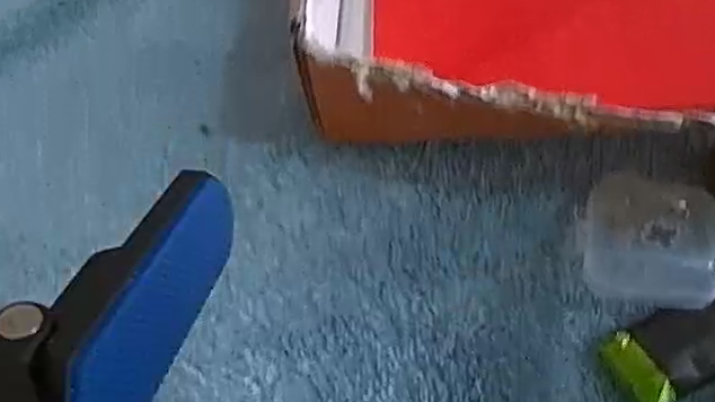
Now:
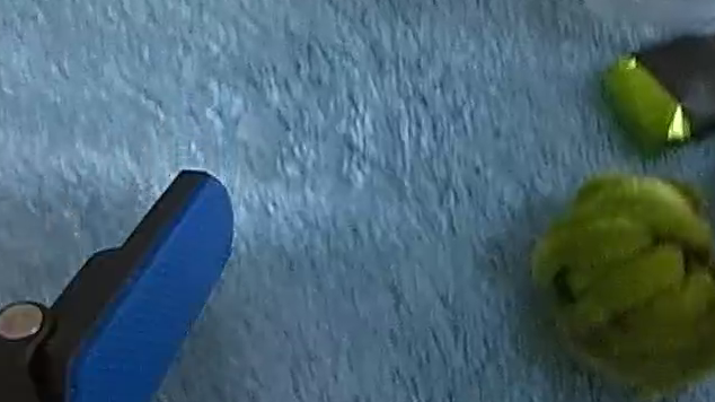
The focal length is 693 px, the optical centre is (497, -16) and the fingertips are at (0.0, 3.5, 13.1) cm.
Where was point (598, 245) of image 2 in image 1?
out of view
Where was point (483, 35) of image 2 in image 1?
[492, 305]
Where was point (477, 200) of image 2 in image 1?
out of view
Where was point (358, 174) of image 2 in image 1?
out of view
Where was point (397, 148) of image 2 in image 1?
out of view
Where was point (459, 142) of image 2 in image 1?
out of view
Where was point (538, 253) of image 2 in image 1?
out of view
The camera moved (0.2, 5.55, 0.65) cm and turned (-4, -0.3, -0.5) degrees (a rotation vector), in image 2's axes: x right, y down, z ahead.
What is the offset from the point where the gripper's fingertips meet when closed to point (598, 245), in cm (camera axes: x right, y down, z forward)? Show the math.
In image 1: out of view, so can't triangulate
Estimated depth ≈ 10.4 cm
Right of the camera ≈ 1.6 cm
Down from the camera ≈ 4.1 cm
From the fingertips = (right, down, depth) − fingertips = (1.6, 4.1, 10.4) − (0.0, 3.5, 13.1) = (1.6, 0.6, -2.7) cm
Is that point where the fingertips would close? maybe
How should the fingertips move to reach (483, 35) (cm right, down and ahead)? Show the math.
In image 1: (492, 305)
Lens distortion: too large to triangulate
Estimated depth ≈ 15.3 cm
Right of the camera = (x − centre x) × depth ÷ focal length = (483 − 497) × 15.3 ÷ 693 = -0.3 cm
Down from the camera = (y − centre y) × depth ÷ focal length = (35 − (-16)) × 15.3 ÷ 693 = 1.1 cm
From the fingertips = (right, down, depth) − fingertips = (-0.3, 1.1, 15.3) − (0.0, 3.5, 13.1) = (-0.3, -2.4, 2.2) cm
Is that point where the fingertips would close? no
